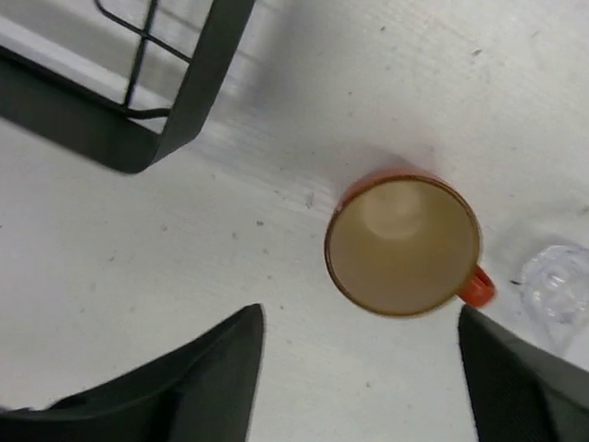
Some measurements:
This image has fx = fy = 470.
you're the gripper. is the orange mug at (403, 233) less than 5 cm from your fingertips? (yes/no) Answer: no
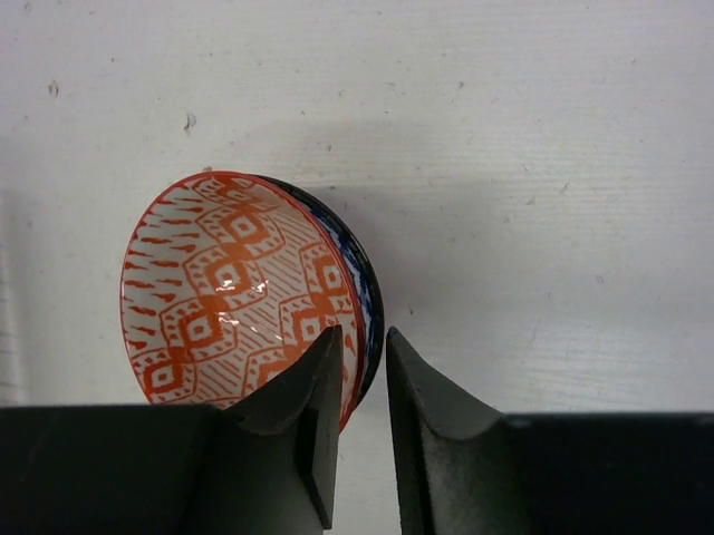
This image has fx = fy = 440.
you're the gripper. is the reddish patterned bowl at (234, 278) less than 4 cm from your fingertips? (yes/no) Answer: no
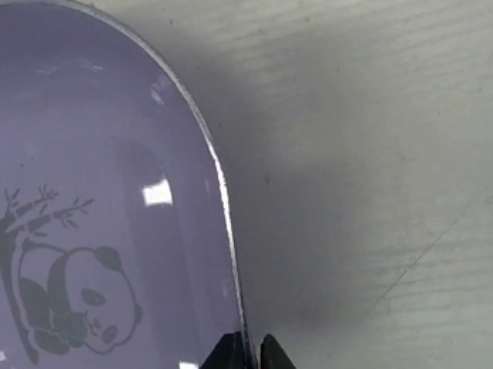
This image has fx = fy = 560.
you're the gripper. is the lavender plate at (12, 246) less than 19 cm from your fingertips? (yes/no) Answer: yes
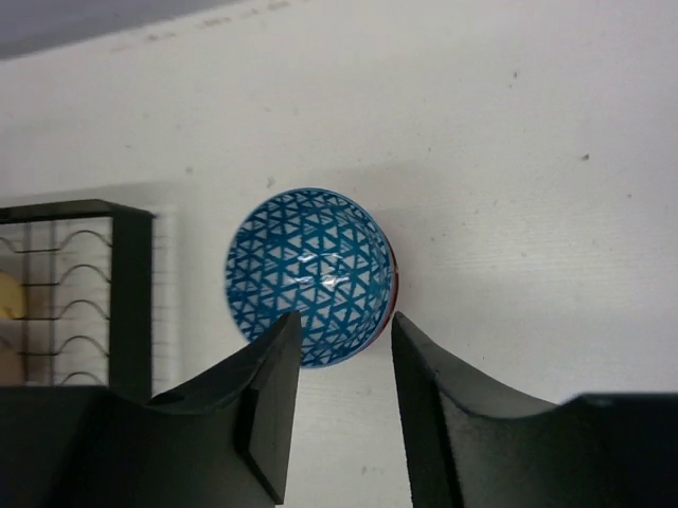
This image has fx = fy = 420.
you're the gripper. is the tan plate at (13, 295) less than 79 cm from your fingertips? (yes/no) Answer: yes
